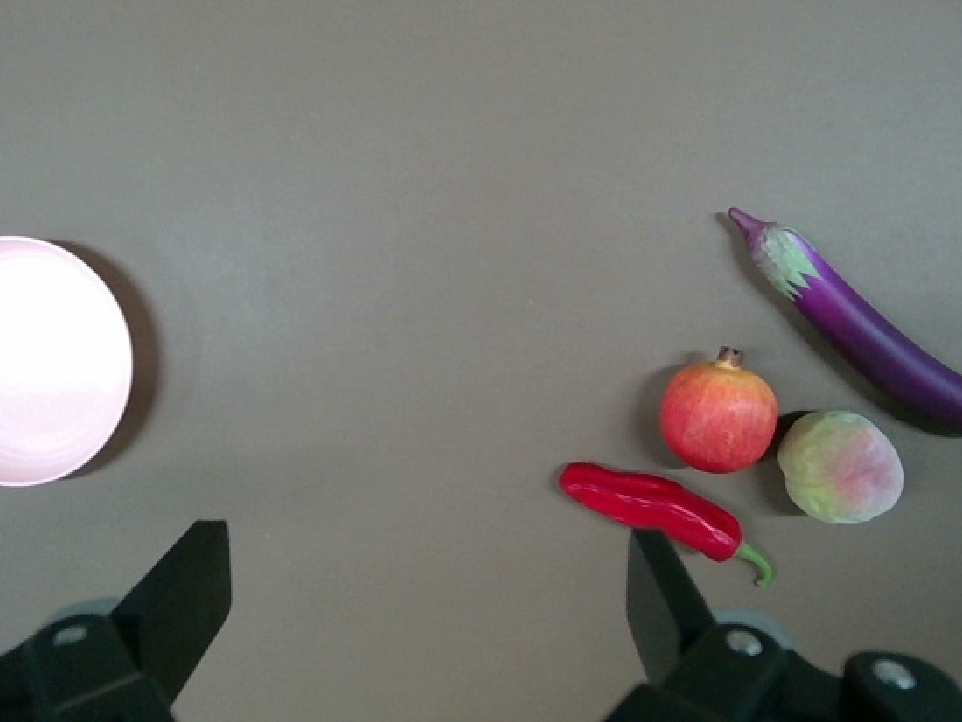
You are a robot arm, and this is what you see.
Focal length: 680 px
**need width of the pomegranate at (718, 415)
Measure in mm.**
About 76 mm

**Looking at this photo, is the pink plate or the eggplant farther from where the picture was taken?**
The pink plate

